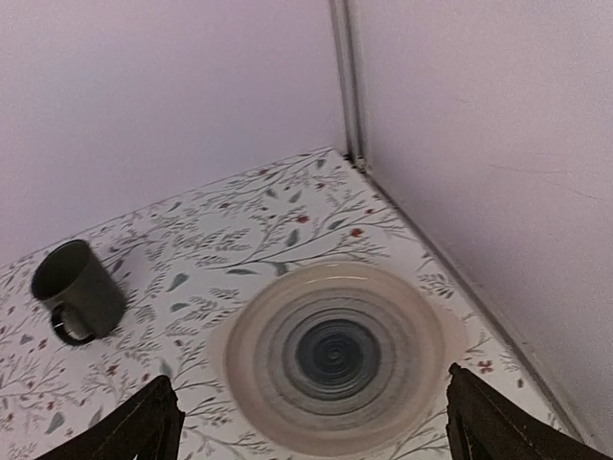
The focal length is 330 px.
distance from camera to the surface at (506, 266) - 28.4 cm
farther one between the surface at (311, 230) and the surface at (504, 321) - The surface at (311, 230)
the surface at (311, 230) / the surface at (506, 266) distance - 22.6 cm
